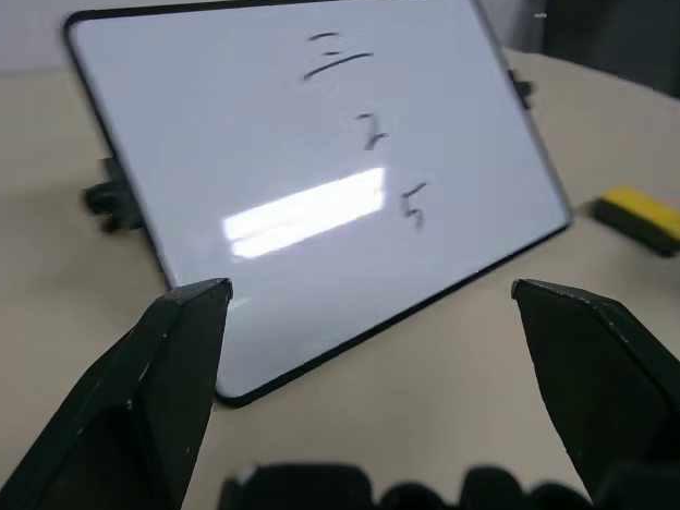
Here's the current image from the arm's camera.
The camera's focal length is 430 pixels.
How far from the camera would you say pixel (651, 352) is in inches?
2.6in
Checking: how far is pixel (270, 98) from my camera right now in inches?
9.1in
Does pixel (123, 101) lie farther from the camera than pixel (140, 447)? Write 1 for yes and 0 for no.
1
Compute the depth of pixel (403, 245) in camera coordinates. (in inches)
9.6in
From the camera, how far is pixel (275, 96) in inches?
9.2in
